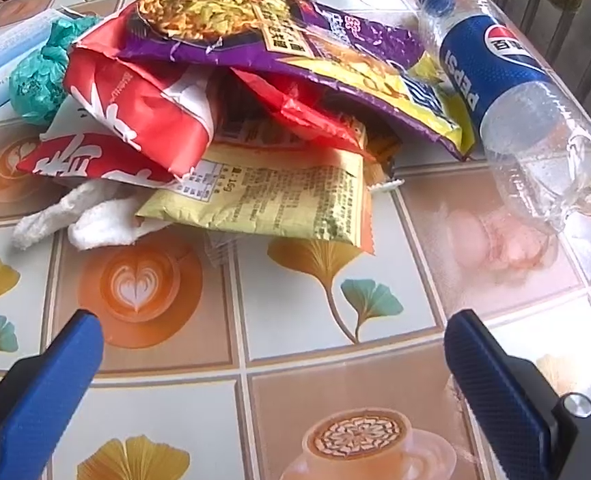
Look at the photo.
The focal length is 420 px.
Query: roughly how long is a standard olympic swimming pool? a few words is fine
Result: about 50 metres
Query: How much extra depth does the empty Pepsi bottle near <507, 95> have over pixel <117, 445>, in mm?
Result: 49
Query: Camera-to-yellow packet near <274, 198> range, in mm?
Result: 180
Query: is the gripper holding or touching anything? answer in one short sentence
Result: no, the gripper isn't holding anything.
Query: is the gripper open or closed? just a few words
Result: it's wide open
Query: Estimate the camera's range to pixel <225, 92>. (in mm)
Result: 197
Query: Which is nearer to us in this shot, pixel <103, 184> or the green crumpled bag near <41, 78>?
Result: pixel <103, 184>
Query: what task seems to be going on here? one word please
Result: cleaning
